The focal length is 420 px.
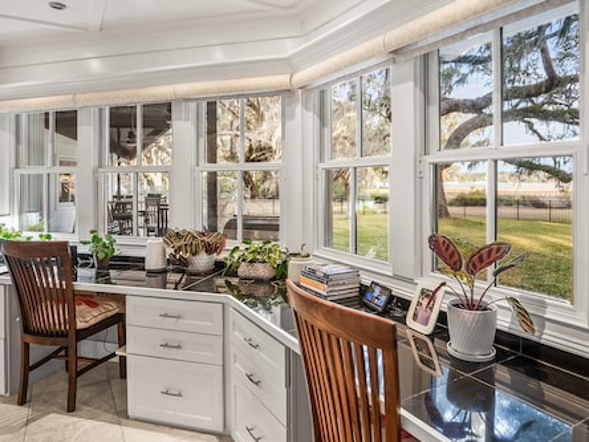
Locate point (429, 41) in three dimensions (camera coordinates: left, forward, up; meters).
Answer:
(-0.58, 1.78, 0.77)

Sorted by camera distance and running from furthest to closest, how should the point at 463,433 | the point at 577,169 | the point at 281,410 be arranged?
1. the point at 281,410
2. the point at 577,169
3. the point at 463,433

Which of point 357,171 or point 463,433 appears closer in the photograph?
point 463,433

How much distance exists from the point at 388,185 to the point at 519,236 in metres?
0.77

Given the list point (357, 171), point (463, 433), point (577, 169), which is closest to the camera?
point (463, 433)

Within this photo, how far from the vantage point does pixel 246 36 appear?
278 centimetres

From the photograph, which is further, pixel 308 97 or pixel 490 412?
pixel 308 97

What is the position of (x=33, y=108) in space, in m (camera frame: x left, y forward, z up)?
(2.01, 3.24, 0.87)

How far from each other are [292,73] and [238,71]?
1.24 feet

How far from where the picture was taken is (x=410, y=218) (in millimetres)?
1972

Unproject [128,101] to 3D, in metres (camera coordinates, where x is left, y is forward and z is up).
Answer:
(1.21, 3.04, 0.87)

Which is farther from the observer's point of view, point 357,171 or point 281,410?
point 357,171

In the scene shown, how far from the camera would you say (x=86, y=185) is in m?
3.28

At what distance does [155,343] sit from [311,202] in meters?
1.22

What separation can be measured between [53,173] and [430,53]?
3.00 metres

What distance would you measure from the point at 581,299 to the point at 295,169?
1.78 m

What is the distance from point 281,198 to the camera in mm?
2879

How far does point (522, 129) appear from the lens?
1.59 m

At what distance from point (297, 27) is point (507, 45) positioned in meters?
1.40

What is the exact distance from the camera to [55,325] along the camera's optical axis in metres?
2.46

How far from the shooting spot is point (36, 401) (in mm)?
2659

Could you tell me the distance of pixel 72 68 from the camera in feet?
10.4

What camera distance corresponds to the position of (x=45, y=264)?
93.5 inches
